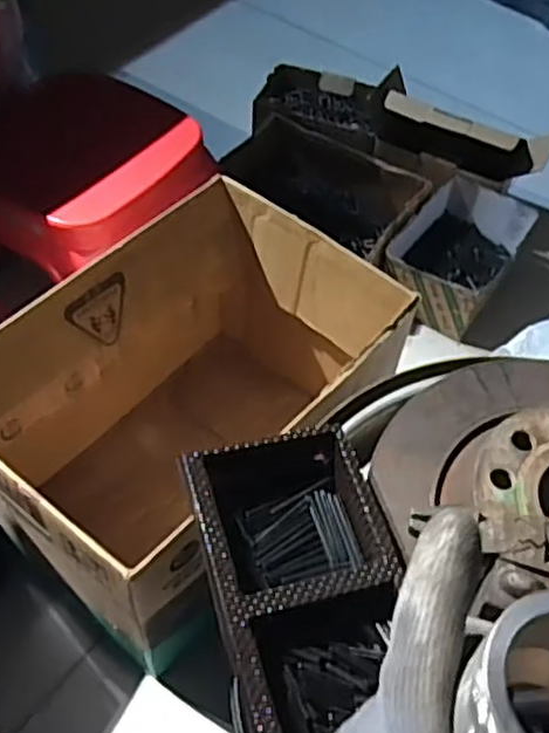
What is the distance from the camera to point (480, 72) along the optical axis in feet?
5.174

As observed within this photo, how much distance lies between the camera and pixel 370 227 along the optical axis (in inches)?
44.18

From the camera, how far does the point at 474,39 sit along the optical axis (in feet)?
5.096

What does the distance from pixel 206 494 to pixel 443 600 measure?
11.41 inches

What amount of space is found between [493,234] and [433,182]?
0.388 feet

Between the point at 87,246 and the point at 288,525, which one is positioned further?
the point at 87,246

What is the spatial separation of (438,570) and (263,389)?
0.778 m

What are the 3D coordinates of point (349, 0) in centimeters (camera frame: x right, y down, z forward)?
(15.0, -73.1, 151.5)

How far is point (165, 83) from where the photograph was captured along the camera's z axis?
1328 millimetres

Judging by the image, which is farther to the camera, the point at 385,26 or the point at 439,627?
the point at 385,26

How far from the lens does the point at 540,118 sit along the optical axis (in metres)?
1.591

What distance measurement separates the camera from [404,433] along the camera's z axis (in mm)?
549

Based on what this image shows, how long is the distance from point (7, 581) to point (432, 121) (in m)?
0.774

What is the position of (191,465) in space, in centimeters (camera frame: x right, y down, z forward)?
(-5.3, 6.3, 48.5)

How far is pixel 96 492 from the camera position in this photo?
0.857m

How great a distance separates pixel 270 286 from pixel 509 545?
0.470 m

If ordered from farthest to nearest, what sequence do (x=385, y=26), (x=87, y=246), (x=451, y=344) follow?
(x=385, y=26) > (x=451, y=344) > (x=87, y=246)

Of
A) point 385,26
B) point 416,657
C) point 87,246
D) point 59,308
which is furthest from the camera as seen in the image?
point 385,26

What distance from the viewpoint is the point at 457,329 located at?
3.320ft

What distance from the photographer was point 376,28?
1.544 metres

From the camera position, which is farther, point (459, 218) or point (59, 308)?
point (459, 218)

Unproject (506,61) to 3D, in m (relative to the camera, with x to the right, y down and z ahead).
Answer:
(0.478, -0.628, 1.559)

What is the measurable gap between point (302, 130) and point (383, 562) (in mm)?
760
